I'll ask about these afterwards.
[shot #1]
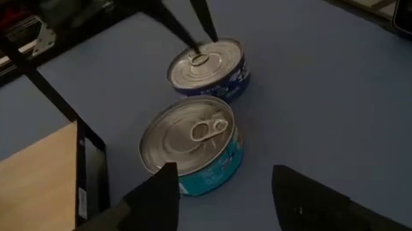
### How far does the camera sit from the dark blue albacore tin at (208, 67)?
0.294 metres

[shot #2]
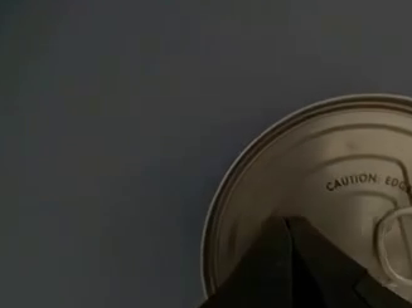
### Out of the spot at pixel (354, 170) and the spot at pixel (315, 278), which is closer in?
the spot at pixel (315, 278)

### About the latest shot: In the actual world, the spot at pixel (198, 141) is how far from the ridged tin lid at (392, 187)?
0.061 metres

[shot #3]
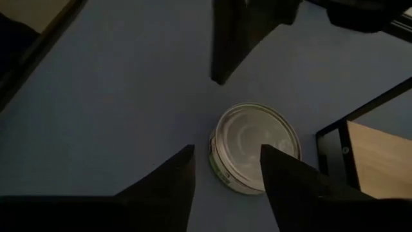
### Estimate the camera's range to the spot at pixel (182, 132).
0.209 metres

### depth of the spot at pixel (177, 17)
0.284 metres

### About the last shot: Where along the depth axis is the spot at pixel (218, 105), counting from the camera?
0.236 metres

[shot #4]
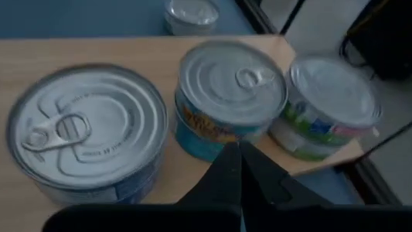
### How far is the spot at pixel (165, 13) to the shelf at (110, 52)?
0.134 metres

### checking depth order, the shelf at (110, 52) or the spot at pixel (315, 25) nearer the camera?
the shelf at (110, 52)

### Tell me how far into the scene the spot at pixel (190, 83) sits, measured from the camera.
0.180 metres

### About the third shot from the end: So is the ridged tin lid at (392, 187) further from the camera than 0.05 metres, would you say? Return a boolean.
true

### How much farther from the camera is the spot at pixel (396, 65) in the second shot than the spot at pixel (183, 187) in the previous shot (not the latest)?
0.047 metres

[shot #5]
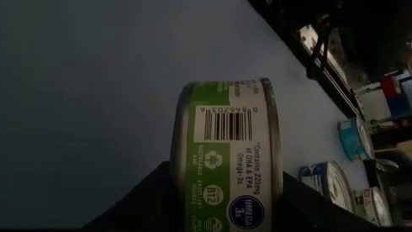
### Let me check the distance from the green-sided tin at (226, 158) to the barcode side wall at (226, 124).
0.011 metres

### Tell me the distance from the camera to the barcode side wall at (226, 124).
0.089 metres

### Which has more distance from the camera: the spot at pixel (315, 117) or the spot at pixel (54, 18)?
the spot at pixel (315, 117)

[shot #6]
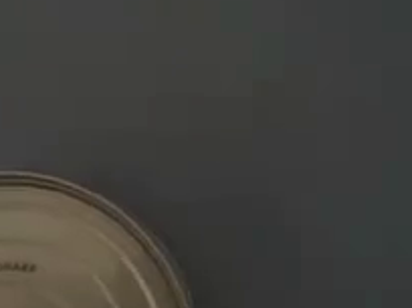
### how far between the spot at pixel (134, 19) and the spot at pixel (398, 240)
0.089 metres

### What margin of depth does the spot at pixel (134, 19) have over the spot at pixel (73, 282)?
0.039 metres

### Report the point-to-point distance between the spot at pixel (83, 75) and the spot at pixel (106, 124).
0.015 metres

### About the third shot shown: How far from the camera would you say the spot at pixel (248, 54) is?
0.288 metres

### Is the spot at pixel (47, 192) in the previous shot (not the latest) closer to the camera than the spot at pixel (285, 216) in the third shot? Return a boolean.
false

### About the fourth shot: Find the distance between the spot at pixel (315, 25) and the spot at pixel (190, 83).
2.312 metres

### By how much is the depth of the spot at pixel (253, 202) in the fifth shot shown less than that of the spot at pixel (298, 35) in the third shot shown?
0.259 metres

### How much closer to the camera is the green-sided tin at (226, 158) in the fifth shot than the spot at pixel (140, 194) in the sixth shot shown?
0.089 metres

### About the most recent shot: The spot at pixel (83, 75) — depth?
0.178 metres

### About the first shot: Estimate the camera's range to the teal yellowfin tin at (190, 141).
0.234 metres

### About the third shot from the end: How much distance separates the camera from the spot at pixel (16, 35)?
0.315 metres

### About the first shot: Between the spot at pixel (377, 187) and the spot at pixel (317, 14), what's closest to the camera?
the spot at pixel (377, 187)

